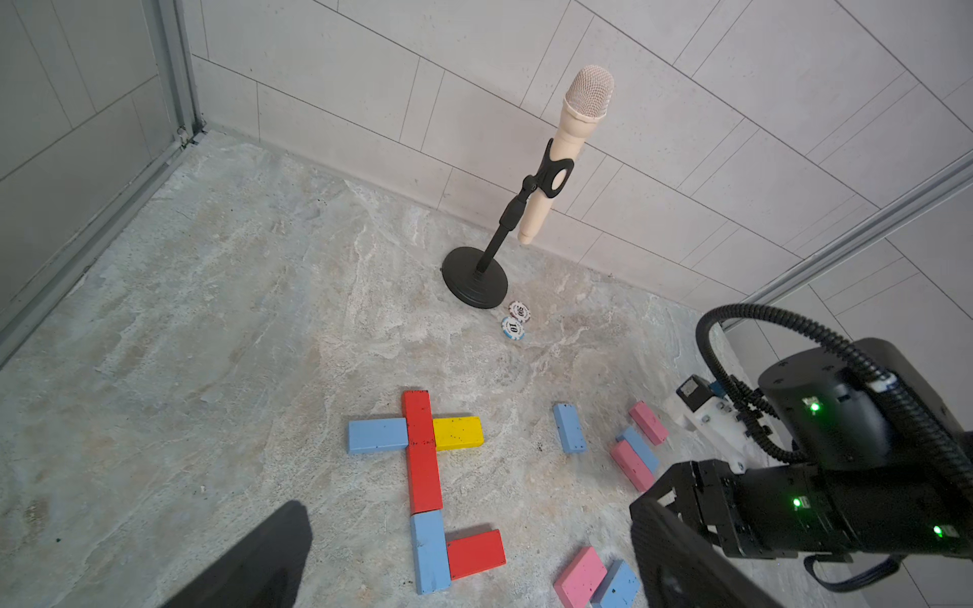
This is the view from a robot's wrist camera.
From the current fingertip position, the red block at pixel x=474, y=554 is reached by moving 2 mm right, 251 mm down and 134 mm forward.
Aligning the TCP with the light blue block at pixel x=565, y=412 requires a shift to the right.
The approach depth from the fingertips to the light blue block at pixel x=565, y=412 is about 299 mm.
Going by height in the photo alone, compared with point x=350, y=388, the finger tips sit lower.
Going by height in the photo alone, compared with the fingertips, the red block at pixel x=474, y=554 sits lower.
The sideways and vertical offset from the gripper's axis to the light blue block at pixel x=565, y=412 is 128 mm right and 233 mm down.
